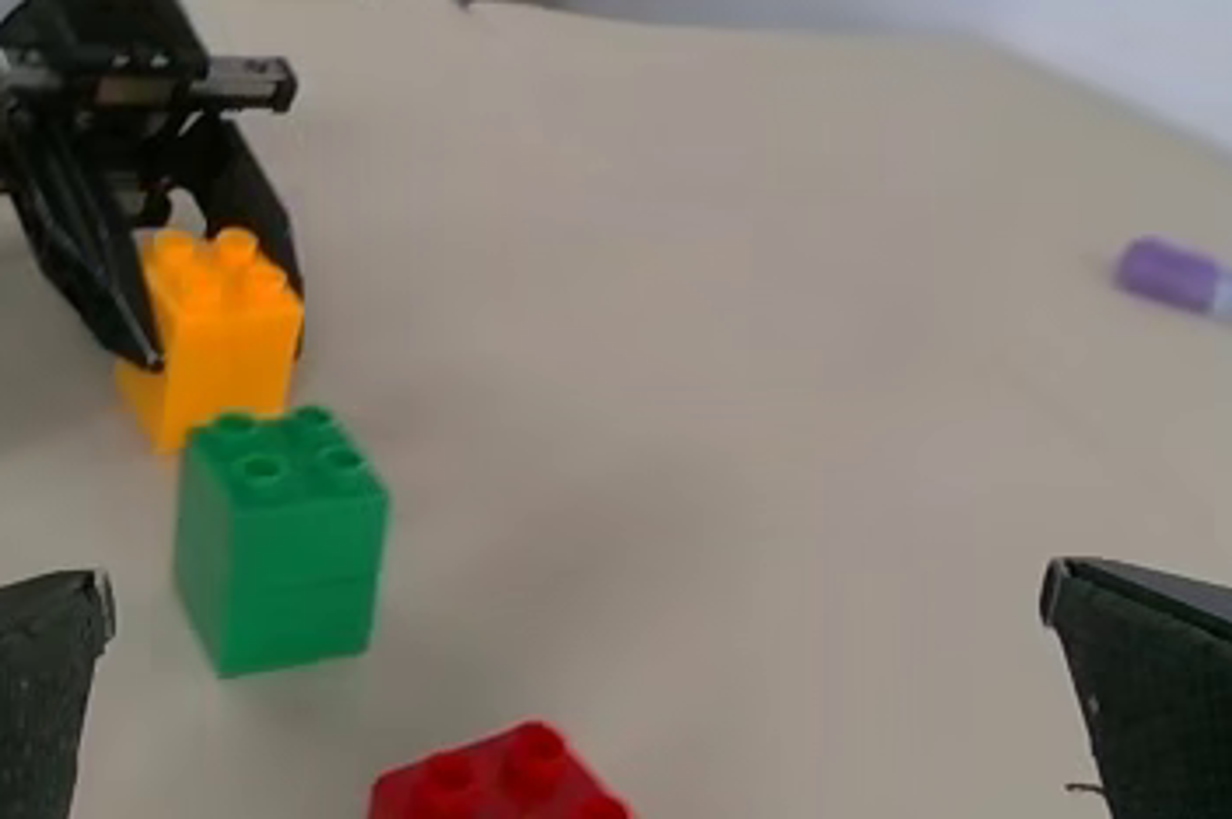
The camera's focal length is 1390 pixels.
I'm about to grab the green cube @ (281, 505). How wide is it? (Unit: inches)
1.6
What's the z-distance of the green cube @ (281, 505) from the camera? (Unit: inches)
10.1
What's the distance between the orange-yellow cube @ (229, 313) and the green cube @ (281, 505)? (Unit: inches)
3.0
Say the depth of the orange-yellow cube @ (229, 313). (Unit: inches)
12.4
